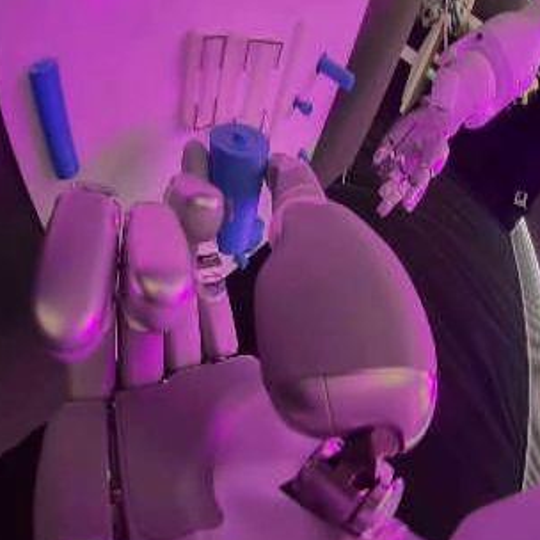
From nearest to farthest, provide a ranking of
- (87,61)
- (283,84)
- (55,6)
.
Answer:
(55,6), (87,61), (283,84)

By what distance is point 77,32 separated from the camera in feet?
0.205

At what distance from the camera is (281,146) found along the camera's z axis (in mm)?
289

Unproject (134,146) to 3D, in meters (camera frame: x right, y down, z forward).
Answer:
(-0.087, -0.062, 0.130)

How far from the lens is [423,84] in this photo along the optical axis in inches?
50.25

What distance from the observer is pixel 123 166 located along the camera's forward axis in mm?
132

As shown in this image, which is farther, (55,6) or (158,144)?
(158,144)

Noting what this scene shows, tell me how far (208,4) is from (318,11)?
0.139 metres

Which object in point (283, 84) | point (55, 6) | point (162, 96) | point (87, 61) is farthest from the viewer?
point (283, 84)

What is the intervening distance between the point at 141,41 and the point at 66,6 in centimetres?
4.4

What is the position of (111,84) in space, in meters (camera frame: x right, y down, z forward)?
(-0.083, -0.077, 0.093)

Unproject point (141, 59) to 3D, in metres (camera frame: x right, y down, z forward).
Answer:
(-0.069, -0.091, 0.098)

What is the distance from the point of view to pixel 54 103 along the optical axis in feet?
0.213

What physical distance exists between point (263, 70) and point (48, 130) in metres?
0.158

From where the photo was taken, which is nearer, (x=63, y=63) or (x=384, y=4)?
(x=63, y=63)

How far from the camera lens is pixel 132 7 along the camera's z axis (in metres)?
0.075

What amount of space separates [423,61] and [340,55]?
145.5 centimetres

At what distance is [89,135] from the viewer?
0.101 m

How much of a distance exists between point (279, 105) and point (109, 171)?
0.585 feet

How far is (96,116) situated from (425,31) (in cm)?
184.1

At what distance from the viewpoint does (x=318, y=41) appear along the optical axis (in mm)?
212

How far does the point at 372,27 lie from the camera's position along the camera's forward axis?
0.296 meters

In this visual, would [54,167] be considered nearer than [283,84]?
Yes
